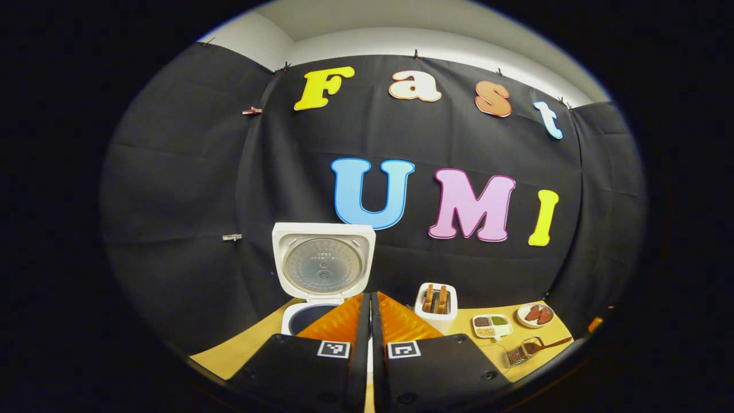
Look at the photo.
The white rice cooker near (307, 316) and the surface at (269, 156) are seven hundred ninety-six millimetres apart.
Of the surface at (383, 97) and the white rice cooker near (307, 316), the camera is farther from the surface at (383, 97).
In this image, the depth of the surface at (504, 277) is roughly five hundred eighty-two millimetres.
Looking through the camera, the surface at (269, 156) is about seven hundred seventy-four millimetres away.
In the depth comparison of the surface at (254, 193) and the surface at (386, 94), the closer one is the surface at (386, 94).
